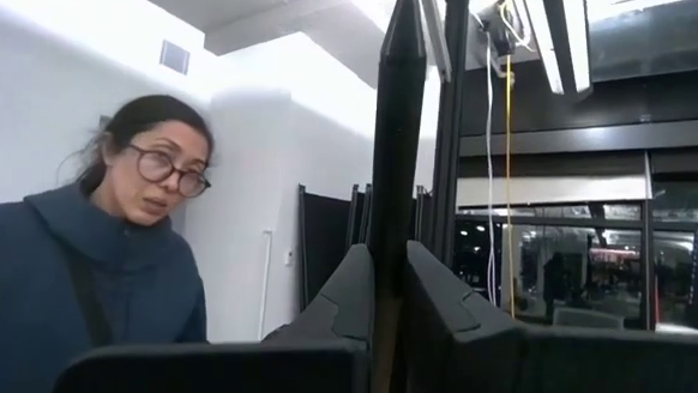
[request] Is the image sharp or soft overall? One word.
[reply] Soft
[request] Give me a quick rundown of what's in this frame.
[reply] A woman in glasses and a blue jacket leans in at the left while black gripper fingers hold a dark, pointed, pen-like object upright in a room with white walls and dark windows.
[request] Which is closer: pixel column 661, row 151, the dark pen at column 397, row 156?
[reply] dark pen at column 397, row 156
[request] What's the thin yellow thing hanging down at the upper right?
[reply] a yellow cable
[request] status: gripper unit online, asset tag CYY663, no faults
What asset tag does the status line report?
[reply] The asset tag is CYY663.
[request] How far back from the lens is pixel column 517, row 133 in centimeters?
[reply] 355
